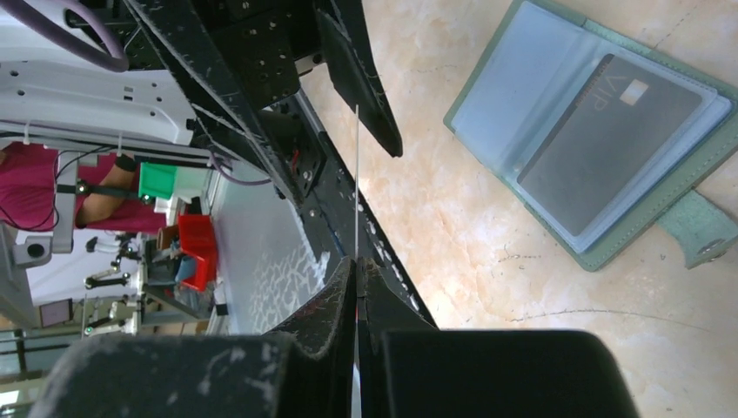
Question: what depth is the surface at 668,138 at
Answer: 173 mm

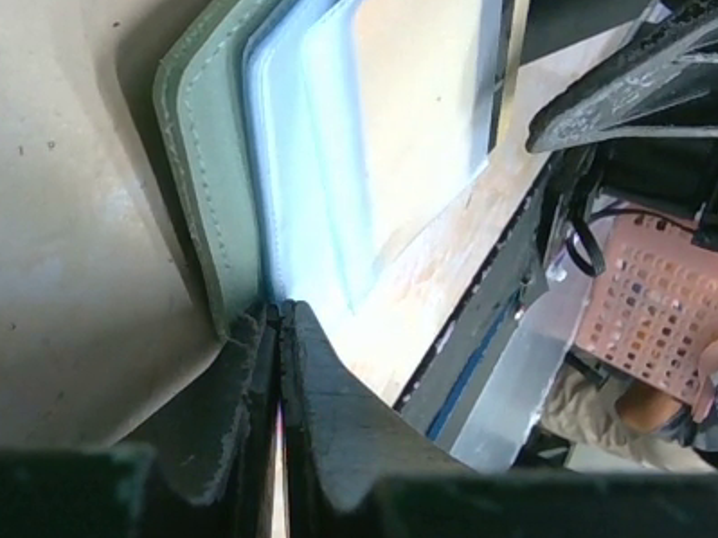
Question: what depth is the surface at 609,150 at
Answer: 469 mm

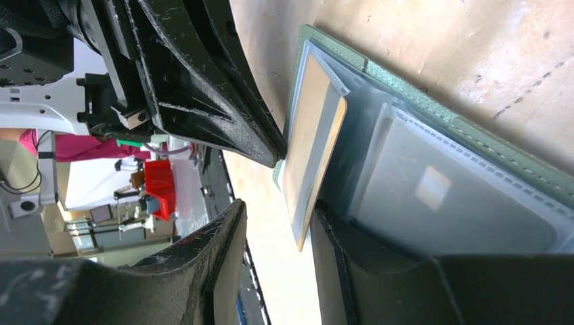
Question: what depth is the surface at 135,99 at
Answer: 181 mm

